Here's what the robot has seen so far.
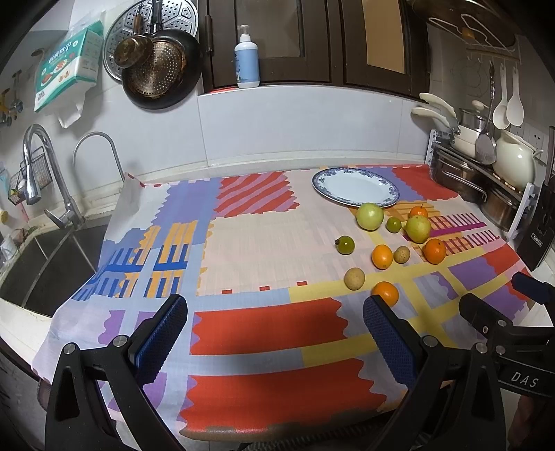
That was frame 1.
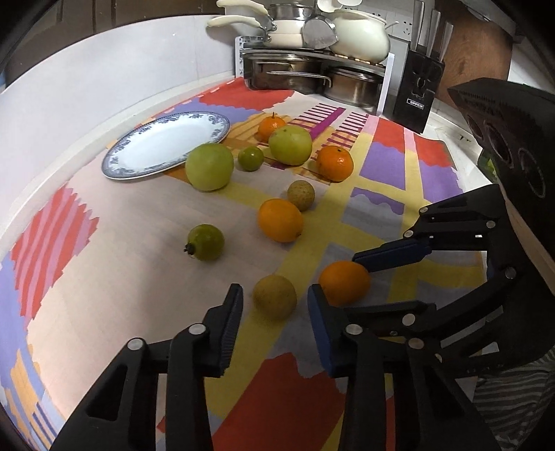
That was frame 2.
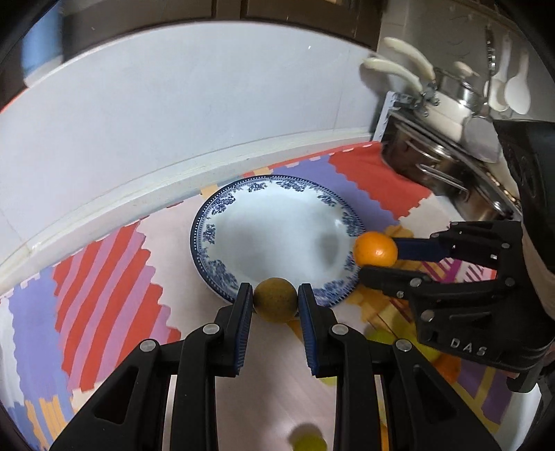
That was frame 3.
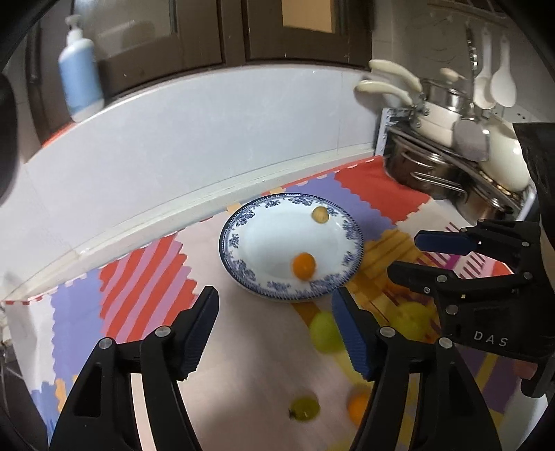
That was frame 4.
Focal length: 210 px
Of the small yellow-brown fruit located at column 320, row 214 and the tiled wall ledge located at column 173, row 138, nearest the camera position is the tiled wall ledge.
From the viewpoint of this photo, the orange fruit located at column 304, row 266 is 27.3 cm away.
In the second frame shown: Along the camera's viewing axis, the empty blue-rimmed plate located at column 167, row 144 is 28.3 cm out.
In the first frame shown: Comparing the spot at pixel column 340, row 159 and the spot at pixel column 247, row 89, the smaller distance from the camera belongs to the spot at pixel column 247, row 89.
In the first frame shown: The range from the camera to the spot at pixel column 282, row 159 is 55.8 cm.
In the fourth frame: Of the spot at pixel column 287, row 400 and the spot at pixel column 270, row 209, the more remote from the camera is the spot at pixel column 270, row 209.
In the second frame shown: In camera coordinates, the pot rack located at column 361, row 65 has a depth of 32.6 cm.
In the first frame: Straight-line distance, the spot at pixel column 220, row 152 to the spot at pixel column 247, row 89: 18.9 cm.
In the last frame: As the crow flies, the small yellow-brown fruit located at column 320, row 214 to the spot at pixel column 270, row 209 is 9.0 cm.
